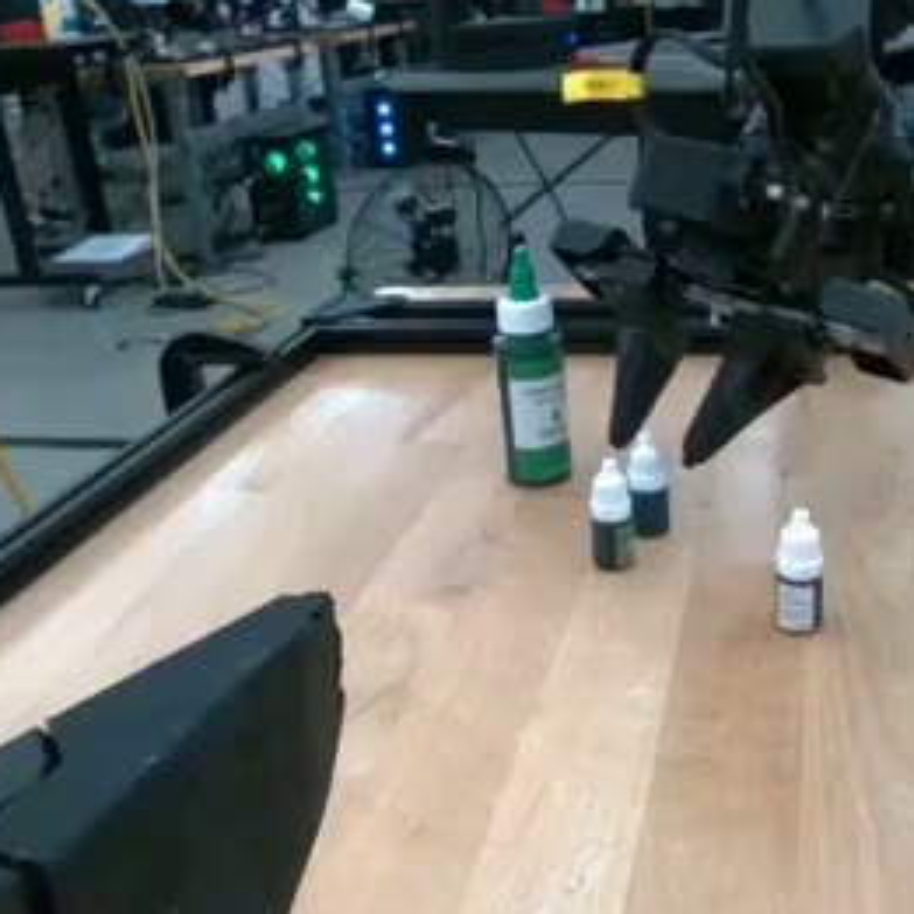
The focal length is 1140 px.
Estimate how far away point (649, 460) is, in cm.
53.2
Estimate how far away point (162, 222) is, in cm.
458.5
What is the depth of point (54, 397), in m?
3.277
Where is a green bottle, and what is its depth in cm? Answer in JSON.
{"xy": [534, 365], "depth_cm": 55.5}
